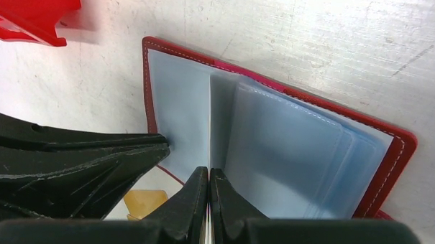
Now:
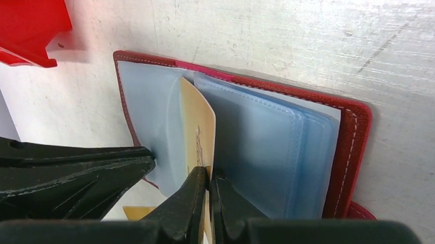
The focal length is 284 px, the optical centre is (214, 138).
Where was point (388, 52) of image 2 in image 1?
[424, 59]
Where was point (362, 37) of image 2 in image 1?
[402, 45]
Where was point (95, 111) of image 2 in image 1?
[99, 94]
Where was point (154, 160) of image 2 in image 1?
[168, 147]
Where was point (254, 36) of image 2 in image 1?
[295, 35]
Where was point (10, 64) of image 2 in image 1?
[4, 39]
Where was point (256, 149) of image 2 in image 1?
[283, 138]
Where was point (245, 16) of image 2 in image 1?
[288, 15]
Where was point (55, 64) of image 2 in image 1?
[65, 44]
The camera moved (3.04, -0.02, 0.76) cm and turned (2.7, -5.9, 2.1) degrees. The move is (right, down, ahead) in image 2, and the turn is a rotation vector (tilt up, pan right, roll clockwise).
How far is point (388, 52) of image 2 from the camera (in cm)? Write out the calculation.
Match in image 1: (424, 59)
Lens distortion: small
Corrected for the turn = (424, 59) rotated by (-2.7, 5.9, -2.1) degrees = (467, 58)
Parallax in x = 467 - 388 = 79 px
Pixels from centre = 467 - 214 = 253 px
Depth = (focal length · move right - pixels from centre · move ahead) / parallax = (284 · 3.04 - 253 · 0.76) / 79 = (863.36 - 192.28) / 79 = 671.08 / 79 = 8.5 cm
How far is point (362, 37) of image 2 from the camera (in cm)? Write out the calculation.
Match in image 1: (402, 45)
Lens distortion: small
Corrected for the turn = (402, 45) rotated by (-2.7, 5.9, -2.1) degrees = (440, 45)
Parallax in x = 440 - 362 = 78 px
Pixels from centre = 440 - 214 = 226 px
Depth = (focal length · move right - pixels from centre · move ahead) / parallax = (284 · 3.04 - 226 · 0.76) / 78 = (863.36 - 171.76) / 78 = 691.6 / 78 = 8.9 cm
